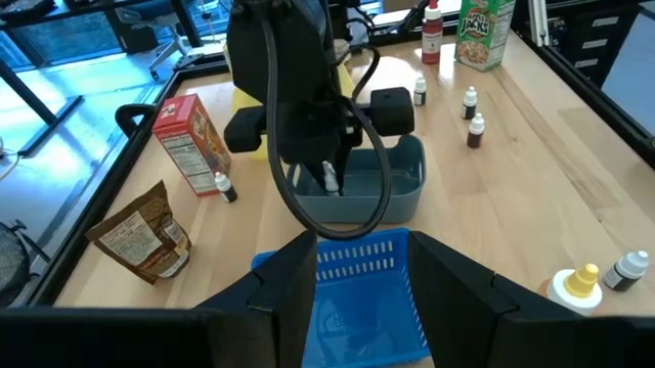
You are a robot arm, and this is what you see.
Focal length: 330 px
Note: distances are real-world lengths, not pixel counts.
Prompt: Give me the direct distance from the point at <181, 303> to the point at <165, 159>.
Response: Around 10.9 inches, point to point.

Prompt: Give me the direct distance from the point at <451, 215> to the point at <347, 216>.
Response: Around 4.8 inches, point to point.

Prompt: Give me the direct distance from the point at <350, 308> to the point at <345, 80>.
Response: Around 12.6 inches, point to point.

